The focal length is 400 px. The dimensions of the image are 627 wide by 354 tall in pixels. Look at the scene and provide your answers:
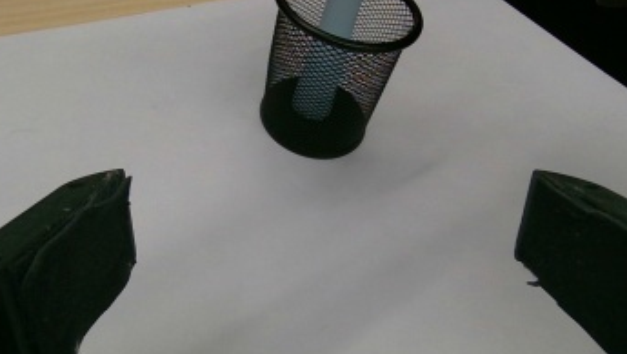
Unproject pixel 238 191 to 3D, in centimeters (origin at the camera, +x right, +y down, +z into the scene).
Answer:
(-4.9, 1.0, 25.6)

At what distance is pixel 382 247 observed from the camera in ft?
0.84

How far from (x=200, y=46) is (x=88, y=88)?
0.323 feet

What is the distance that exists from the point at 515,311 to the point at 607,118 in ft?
0.91

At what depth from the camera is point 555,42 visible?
1.614 feet

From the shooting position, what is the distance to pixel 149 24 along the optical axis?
0.34 metres

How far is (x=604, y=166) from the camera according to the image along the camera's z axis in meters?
0.36

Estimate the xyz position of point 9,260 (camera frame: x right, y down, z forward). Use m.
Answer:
(-0.042, 0.012, 0.052)

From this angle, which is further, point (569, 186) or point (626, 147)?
point (626, 147)

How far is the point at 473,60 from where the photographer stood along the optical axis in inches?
16.55

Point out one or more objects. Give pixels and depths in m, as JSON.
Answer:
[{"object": "cup", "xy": [338, 66], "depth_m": 0.224}]

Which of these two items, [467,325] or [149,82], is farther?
[149,82]

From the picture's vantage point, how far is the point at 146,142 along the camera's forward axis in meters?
0.26

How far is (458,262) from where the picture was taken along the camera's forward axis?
0.26m

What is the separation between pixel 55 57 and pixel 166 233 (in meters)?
0.17

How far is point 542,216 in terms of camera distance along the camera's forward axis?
0.269 feet

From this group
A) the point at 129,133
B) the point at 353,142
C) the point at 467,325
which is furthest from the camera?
the point at 353,142

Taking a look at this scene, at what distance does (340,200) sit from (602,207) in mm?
201
